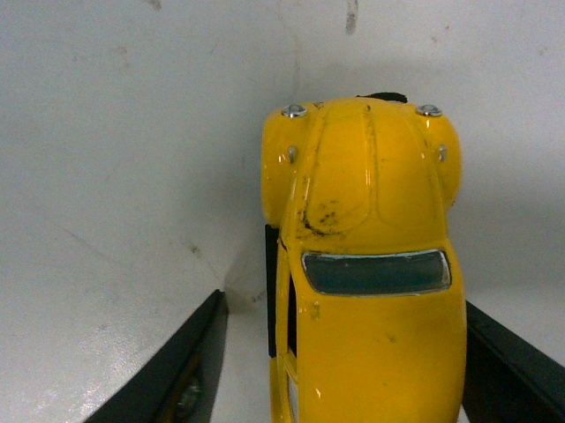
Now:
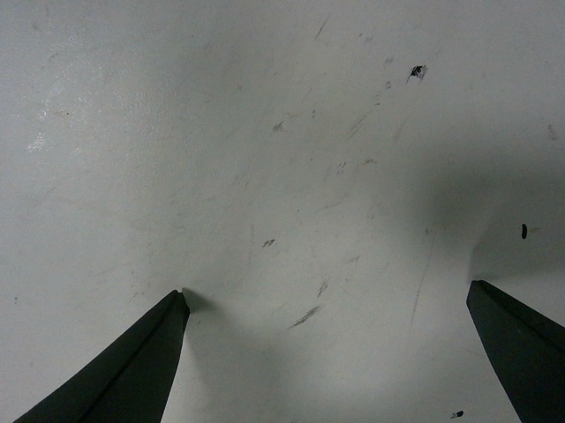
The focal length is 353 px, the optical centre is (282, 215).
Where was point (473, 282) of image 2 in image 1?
on the gripper
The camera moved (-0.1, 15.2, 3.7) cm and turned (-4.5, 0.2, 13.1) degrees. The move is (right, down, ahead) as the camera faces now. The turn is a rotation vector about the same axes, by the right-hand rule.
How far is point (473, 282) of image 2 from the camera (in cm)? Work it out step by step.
Same point in image 1: it moves with the camera, so can't triangulate
Depth by eye ≈ 9.0 cm
